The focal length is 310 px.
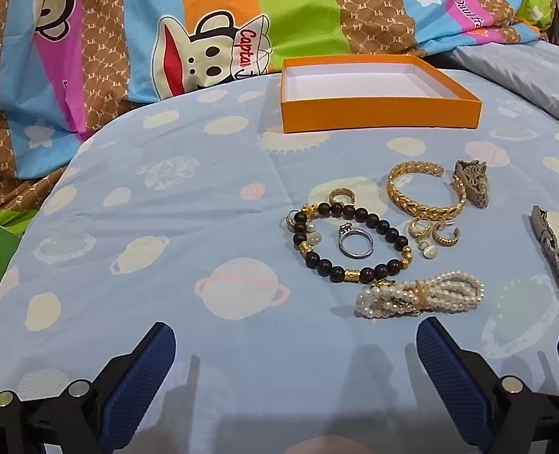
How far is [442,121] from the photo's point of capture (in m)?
0.265

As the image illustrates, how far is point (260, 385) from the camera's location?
0.406ft

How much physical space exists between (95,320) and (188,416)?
8.7cm

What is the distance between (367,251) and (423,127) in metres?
0.175

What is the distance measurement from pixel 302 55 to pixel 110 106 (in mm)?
345

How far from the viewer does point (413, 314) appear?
0.445 feet

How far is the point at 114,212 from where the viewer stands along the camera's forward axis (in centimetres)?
23.5

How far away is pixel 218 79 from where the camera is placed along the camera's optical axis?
46.8cm

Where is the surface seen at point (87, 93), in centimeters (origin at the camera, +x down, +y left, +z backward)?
(-24.7, 35.8, -45.6)

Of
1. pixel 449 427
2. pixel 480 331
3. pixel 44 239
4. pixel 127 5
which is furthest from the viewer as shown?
pixel 127 5

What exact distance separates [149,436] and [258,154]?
0.228m

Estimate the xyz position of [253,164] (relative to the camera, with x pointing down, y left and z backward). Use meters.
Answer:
(-0.053, 0.022, -0.255)

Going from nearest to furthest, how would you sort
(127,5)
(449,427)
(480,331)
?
(449,427)
(480,331)
(127,5)

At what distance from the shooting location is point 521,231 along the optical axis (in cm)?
16.2

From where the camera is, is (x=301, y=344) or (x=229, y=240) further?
(x=229, y=240)

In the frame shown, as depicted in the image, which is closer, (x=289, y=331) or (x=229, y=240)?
(x=289, y=331)

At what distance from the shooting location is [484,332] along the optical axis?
0.121 m

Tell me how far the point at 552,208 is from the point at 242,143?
27.9cm

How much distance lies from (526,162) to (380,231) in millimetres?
182

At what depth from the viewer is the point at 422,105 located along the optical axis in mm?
256

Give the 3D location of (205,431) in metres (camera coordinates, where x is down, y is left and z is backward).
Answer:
(0.088, 0.033, -0.110)

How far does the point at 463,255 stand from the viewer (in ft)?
0.518

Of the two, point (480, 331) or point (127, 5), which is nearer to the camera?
point (480, 331)
